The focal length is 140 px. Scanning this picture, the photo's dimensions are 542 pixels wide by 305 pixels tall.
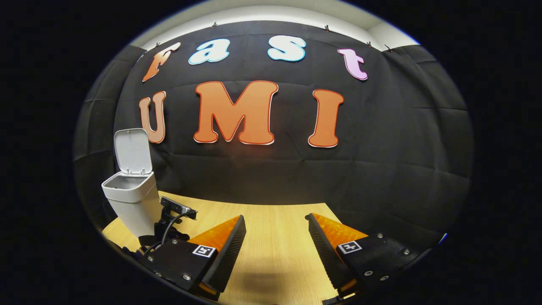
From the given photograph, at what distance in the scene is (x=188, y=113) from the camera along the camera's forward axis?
474mm

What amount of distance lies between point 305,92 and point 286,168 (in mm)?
371

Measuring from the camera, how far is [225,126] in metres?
0.490

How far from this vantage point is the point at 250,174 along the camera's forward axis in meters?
0.571

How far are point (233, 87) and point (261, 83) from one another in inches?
4.51

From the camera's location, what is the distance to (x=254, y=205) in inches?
25.08

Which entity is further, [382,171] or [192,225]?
[382,171]

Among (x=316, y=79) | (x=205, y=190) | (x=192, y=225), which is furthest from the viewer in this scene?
(x=205, y=190)

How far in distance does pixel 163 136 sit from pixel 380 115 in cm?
110.2

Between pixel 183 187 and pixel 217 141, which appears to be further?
pixel 183 187

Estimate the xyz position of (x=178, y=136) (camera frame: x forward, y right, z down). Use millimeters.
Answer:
(499, -415, -103)

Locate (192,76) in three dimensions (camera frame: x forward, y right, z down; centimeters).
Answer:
(43.7, -36.4, -41.6)

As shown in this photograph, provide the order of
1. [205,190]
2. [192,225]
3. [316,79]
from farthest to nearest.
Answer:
[205,190] → [316,79] → [192,225]

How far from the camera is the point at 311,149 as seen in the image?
54.3 cm

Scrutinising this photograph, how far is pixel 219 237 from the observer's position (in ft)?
0.304

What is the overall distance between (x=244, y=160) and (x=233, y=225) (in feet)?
1.430

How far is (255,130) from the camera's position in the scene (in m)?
0.500

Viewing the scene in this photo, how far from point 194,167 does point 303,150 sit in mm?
491

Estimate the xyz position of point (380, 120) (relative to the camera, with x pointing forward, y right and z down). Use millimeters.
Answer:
(518, 576, -214)

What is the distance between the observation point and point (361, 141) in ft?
1.791

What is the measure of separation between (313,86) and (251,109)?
0.281m

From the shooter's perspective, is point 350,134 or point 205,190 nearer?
point 350,134

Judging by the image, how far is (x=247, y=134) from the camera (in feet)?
1.654
